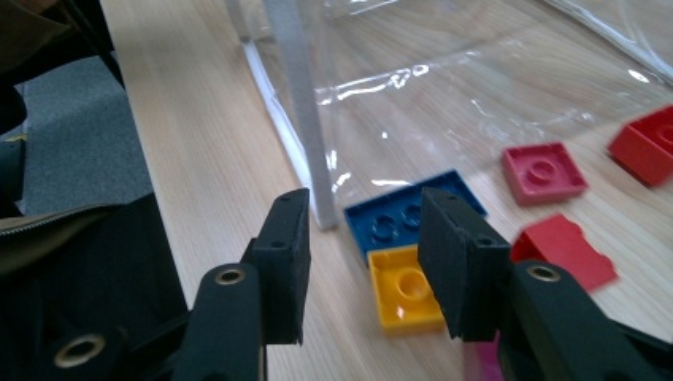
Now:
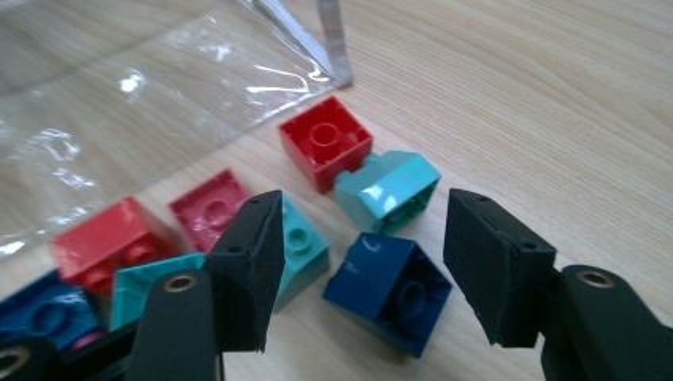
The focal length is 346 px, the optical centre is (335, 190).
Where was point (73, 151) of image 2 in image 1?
hidden
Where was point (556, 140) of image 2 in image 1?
out of view
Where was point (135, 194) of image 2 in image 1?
hidden
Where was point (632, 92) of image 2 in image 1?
out of view
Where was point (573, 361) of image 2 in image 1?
on the gripper
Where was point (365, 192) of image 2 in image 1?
out of view
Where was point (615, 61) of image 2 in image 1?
out of view
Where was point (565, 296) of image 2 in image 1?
on the gripper
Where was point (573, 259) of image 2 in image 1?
out of view
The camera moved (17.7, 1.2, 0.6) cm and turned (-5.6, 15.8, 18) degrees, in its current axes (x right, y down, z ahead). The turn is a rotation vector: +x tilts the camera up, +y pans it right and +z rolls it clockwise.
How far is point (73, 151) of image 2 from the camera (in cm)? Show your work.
Same point in image 1: hidden, so can't triangulate
Depth by eye ≈ 18.0 cm
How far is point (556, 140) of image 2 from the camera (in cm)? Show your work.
Same point in image 1: out of view, so can't triangulate
Depth by eye ≈ 17.5 cm
